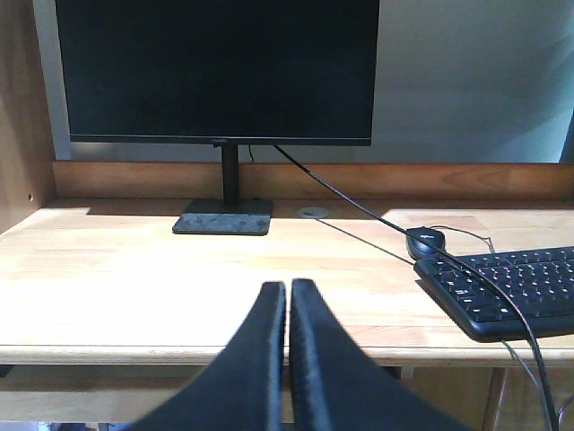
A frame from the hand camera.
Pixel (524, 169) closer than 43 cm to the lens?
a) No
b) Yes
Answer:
a) No
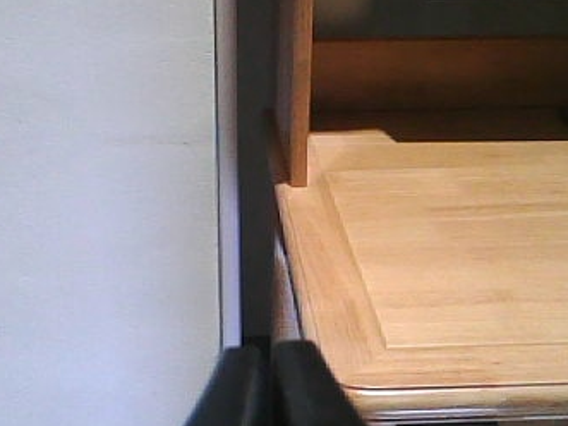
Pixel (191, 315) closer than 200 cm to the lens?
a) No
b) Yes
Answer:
b) Yes
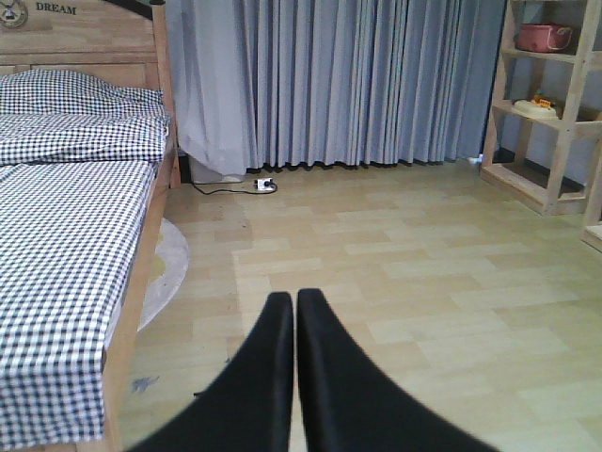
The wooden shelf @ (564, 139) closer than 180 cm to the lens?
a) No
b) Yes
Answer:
a) No
